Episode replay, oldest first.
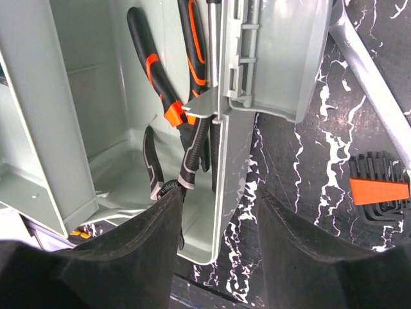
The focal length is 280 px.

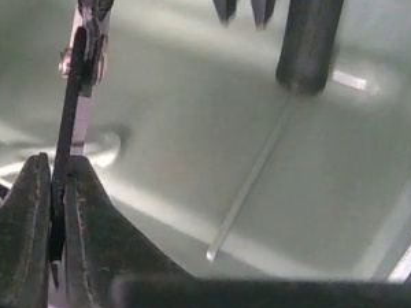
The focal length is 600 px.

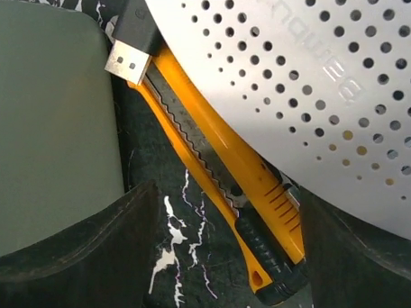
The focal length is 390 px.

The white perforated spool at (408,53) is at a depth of 0.078 m.
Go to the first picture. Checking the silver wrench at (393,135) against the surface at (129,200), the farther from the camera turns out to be the surface at (129,200).
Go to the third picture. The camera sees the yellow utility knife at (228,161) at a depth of 0.159 m.
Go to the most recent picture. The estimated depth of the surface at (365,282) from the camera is 0.075 m.
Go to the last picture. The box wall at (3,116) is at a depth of 0.135 m.
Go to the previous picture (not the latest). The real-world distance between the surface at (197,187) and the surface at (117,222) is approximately 0.129 m.
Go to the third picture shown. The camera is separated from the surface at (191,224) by 0.202 m.
